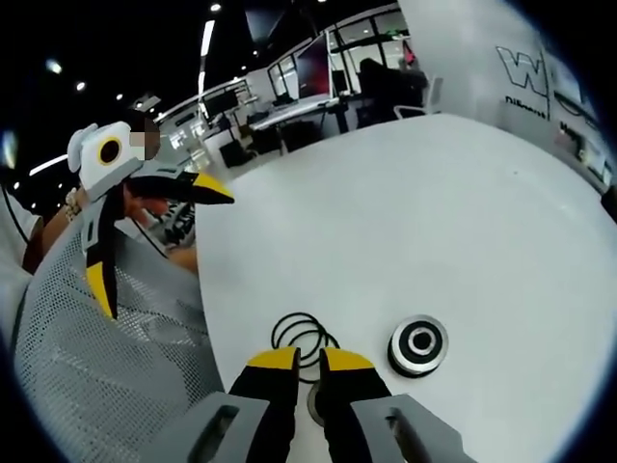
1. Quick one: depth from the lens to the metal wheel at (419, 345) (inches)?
4.3
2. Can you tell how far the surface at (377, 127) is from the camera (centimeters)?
57.6
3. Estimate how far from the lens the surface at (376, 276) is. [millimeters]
182
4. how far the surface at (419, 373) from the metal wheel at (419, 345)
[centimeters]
2.2
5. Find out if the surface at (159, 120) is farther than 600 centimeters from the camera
no
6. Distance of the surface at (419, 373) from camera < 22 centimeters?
yes
